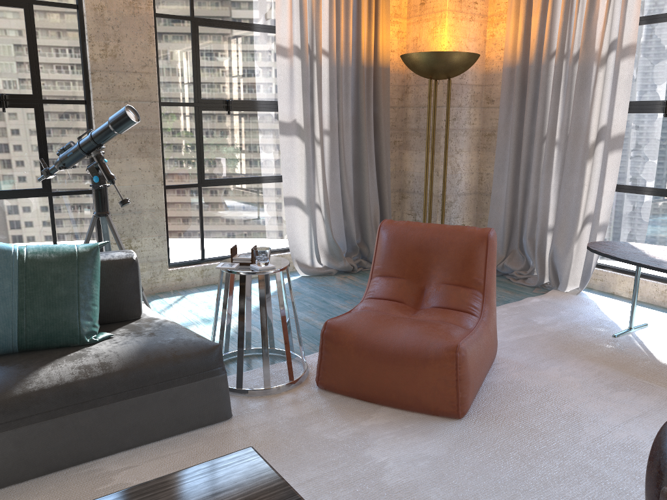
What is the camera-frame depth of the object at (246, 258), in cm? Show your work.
Edge pixels: (217, 265), (276, 268)
Actual size across the line of sight ≈ 29.7 cm
Size in the image = sqrt((276 - 217)^2 + (268 - 265)^2) = 59 px
Focal length ≈ 580 px
Depth = focal length * actual size / size in the image = 580 * 29.7 / 59 = 292.0 cm
